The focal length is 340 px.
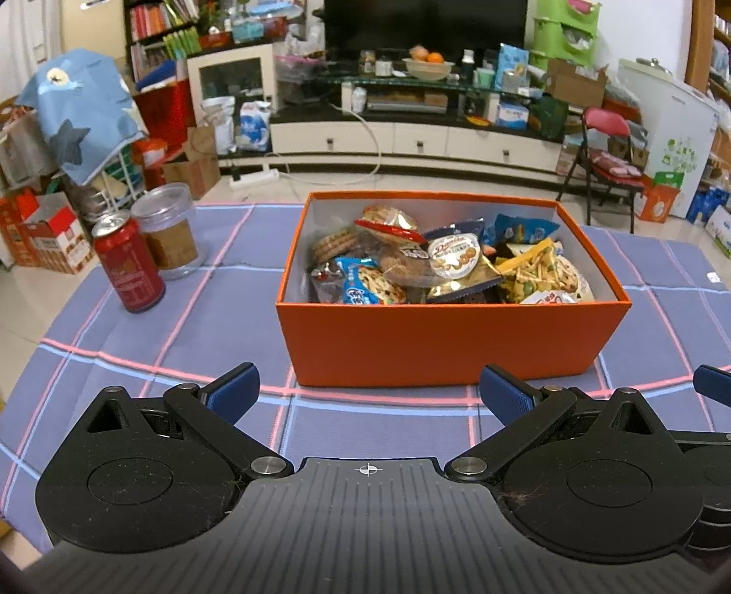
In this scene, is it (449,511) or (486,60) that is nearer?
(449,511)

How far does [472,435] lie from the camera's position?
256 mm

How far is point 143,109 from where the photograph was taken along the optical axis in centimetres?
130.1

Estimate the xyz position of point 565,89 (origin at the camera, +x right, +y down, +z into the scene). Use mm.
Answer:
(937, -959, 1268)

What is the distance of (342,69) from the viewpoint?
1392 mm

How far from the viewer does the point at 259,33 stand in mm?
1222

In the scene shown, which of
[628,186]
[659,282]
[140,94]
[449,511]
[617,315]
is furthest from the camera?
[140,94]

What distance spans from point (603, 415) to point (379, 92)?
5.420 ft

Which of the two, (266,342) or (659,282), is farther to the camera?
(659,282)

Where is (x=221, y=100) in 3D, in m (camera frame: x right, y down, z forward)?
(-0.749, -0.912, 1.380)

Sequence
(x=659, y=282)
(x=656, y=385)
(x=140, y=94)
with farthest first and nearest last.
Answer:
(x=140, y=94) > (x=659, y=282) > (x=656, y=385)

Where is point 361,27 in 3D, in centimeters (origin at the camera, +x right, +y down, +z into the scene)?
(-6.1, -128.6, 133.8)

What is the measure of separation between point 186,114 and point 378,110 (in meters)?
1.00

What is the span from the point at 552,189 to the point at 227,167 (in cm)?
165.1

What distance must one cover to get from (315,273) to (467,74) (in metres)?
1.48

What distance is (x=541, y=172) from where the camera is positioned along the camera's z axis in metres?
1.46

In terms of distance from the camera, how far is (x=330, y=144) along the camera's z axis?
1.46 meters

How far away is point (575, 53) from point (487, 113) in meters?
0.74

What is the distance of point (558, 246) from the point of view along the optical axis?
347 mm

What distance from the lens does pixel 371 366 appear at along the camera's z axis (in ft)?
0.88

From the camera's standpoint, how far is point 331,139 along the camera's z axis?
4.729 feet

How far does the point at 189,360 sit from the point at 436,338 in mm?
244
